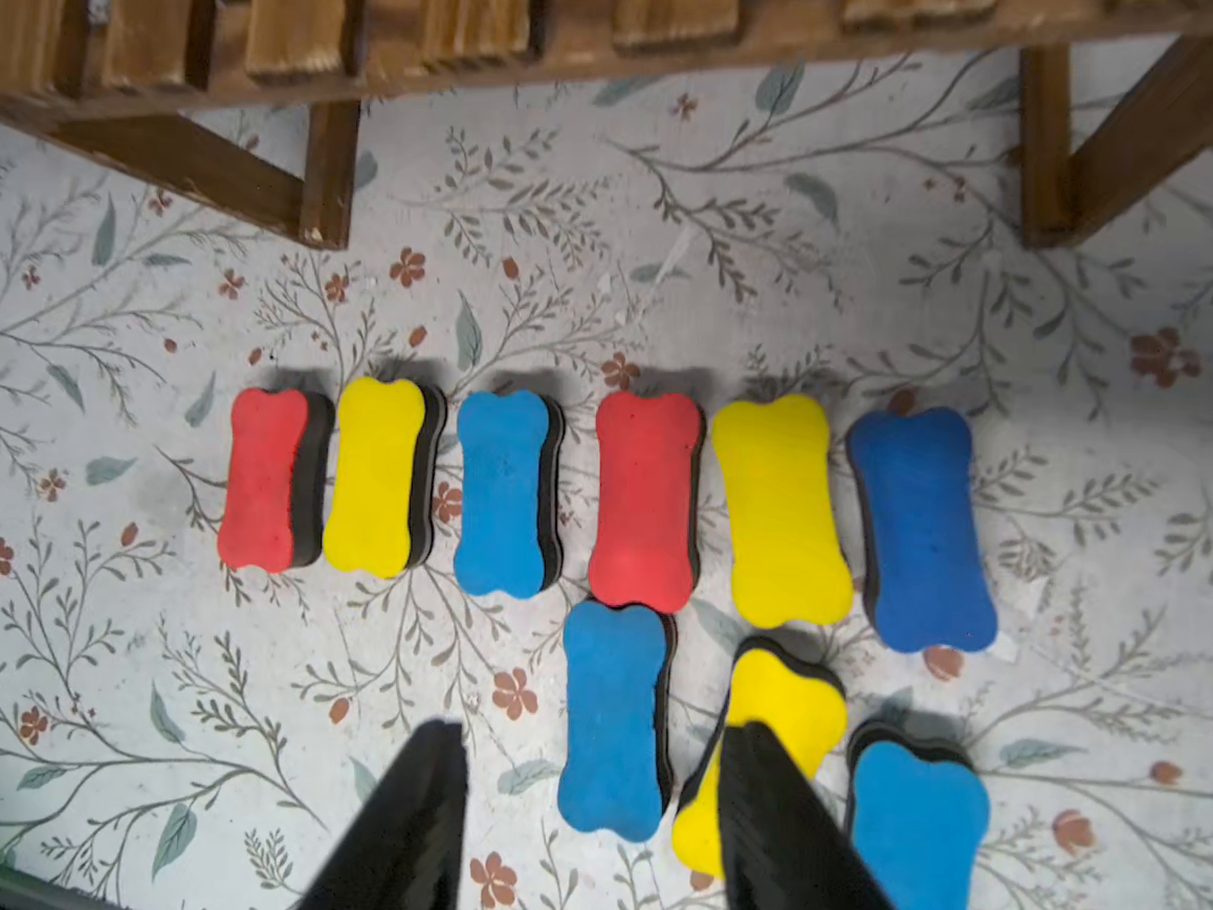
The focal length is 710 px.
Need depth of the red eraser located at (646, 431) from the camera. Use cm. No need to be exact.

From the viewpoint of this photo, the red eraser located at (646, 431) is 25 centimetres away.

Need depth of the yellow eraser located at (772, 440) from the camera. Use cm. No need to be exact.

From the viewpoint of this photo, the yellow eraser located at (772, 440) is 24 centimetres away.

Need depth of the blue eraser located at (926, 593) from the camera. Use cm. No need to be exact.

From the viewpoint of this photo, the blue eraser located at (926, 593) is 22 centimetres away.

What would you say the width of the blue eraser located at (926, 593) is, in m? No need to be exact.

From the image, the width of the blue eraser located at (926, 593) is estimated at 0.03 metres.

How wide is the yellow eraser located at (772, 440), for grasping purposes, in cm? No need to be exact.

Measured across, the yellow eraser located at (772, 440) comes to 3 centimetres.

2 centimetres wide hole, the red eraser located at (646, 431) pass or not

no

